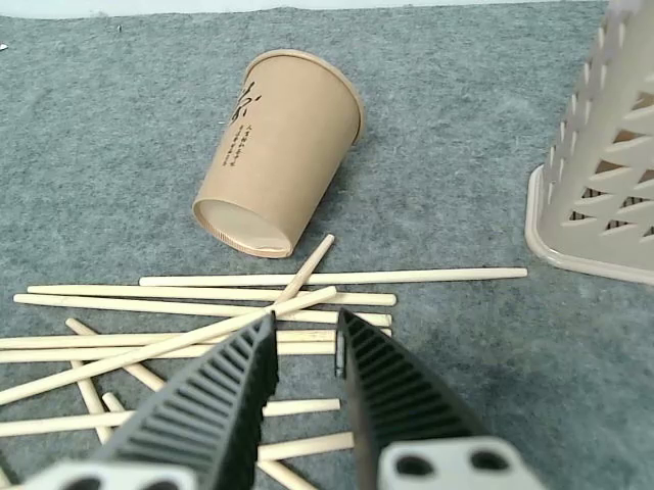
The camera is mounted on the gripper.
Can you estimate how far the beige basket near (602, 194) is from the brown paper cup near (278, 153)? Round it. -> Looks like 13cm.
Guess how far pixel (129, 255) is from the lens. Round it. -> I'd say 25cm.
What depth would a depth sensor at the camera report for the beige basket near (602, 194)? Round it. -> I'd estimate 18cm.
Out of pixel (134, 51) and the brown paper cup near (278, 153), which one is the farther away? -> The farther one is pixel (134, 51).
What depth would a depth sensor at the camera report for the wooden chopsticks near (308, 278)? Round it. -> 22cm from the camera.
